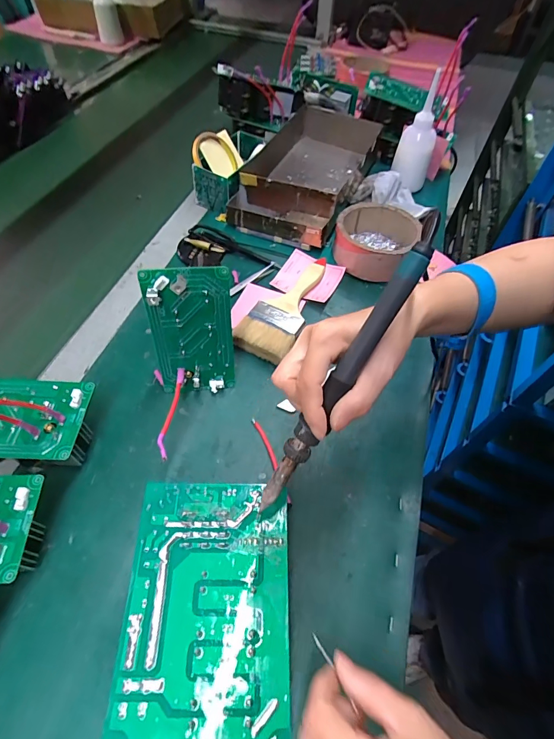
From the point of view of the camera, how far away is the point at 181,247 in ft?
1.834

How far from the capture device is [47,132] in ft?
2.559

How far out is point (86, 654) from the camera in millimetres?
294

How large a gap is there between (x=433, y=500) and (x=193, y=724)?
664 millimetres

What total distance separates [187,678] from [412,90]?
887 mm

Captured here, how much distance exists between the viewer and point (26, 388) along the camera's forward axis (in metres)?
0.365

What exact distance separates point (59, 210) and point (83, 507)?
20.74 inches

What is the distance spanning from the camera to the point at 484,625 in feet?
1.622

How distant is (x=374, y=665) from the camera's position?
0.303 metres

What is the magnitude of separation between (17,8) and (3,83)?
28.48 inches

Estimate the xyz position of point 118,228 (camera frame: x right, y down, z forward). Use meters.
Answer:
(-0.286, -0.255, 0.675)

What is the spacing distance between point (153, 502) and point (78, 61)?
132.4 cm

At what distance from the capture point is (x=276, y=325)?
18.46 inches

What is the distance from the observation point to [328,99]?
73.4 centimetres

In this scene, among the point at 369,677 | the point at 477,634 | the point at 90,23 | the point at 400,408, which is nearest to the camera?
the point at 369,677

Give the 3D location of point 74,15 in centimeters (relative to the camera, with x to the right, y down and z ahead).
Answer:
(-54.7, -95.7, 101.1)

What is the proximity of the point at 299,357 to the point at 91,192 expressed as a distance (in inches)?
23.53

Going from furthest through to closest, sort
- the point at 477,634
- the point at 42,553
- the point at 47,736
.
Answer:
the point at 477,634
the point at 42,553
the point at 47,736

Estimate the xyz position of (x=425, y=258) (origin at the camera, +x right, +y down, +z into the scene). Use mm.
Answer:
(82, -61, 208)

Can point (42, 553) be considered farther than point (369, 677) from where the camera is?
Yes

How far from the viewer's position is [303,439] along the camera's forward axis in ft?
0.820

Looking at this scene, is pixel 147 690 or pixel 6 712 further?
pixel 6 712
